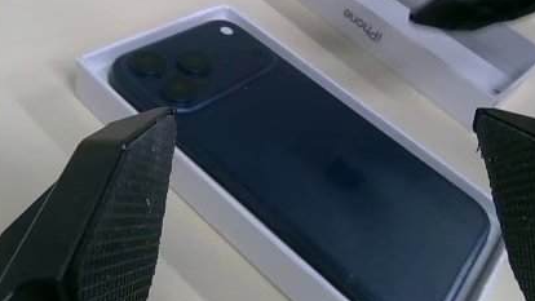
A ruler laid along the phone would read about 0.151 m.
